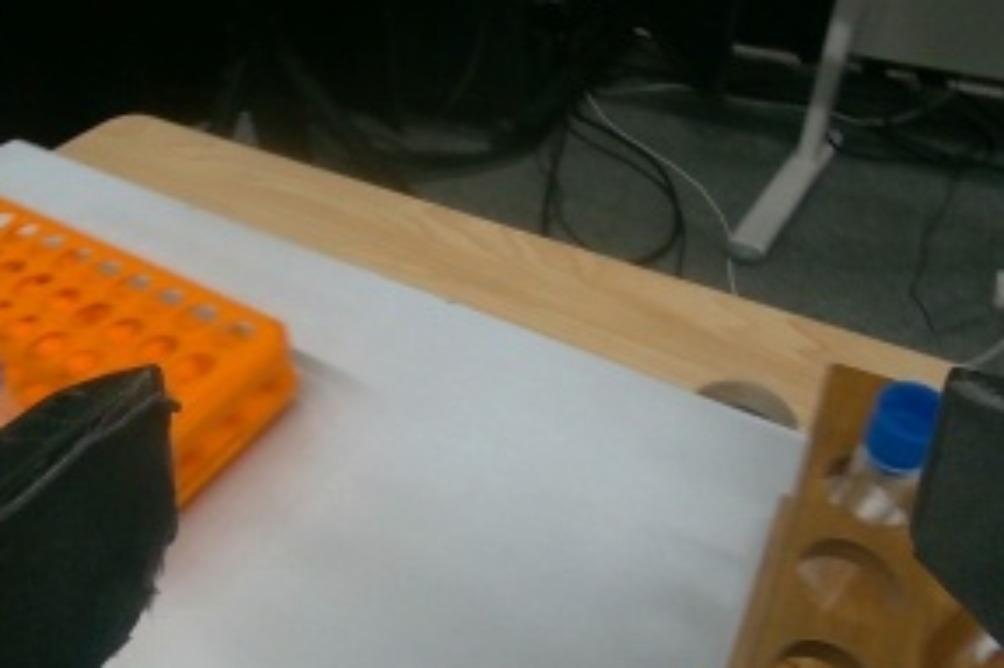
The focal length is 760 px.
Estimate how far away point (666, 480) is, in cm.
30.9
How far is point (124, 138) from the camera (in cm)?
60.3
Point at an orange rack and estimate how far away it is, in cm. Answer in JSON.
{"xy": [75, 309], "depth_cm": 33.9}
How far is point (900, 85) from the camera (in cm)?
179.9
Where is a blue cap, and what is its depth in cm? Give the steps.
Position in the image: (904, 414)
Edge pixels: (888, 470), (914, 383)
Span in pixels = sqrt((914 - 888)^2 + (470 - 383)^2) = 91 px
Real span: about 2.1 cm
Depth = focal length * real span / span in pixels = 760 * 2.1 / 91 = 17.5 cm
